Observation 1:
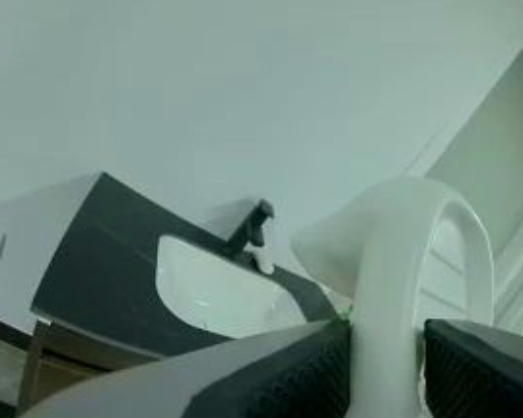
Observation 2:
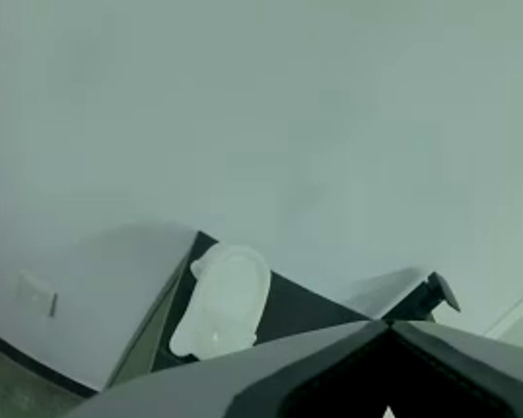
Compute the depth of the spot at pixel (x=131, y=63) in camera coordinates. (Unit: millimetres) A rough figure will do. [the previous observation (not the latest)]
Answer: Maybe 647 mm.
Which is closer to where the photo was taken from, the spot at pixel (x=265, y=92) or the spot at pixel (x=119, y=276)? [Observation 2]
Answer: Pretty sure it's the spot at pixel (x=265, y=92).
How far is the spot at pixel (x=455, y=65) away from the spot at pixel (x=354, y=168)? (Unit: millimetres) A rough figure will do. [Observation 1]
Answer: roughly 542 mm
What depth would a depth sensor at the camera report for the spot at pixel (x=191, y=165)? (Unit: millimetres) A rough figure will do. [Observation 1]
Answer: 786 mm or so.
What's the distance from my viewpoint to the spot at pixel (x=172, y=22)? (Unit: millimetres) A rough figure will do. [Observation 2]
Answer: 328 mm.
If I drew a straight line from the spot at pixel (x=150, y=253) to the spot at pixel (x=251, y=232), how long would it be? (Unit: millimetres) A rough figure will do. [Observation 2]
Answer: My estimate is 168 mm.
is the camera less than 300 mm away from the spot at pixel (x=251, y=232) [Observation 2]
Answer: no
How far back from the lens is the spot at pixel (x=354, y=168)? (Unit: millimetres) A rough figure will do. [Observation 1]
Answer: Somewhere near 896 mm.
